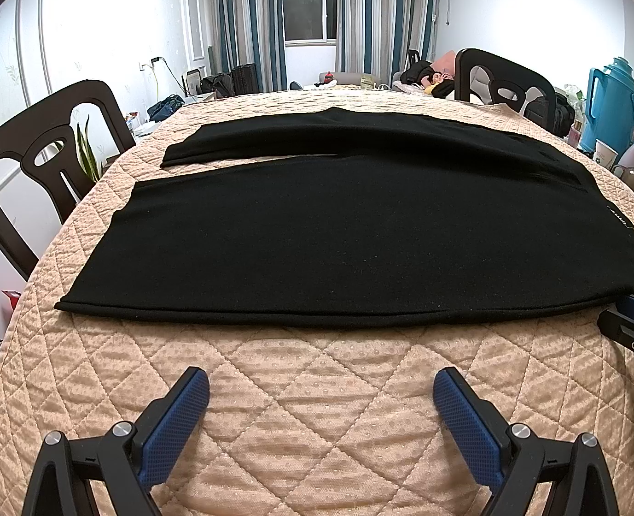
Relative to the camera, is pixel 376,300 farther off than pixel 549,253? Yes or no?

no

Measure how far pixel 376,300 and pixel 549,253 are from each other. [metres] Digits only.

0.150

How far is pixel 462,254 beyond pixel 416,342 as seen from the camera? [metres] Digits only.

0.037

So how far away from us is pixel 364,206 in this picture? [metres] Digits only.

0.193

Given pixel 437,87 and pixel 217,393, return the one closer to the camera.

pixel 217,393

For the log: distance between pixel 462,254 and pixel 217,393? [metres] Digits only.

0.155

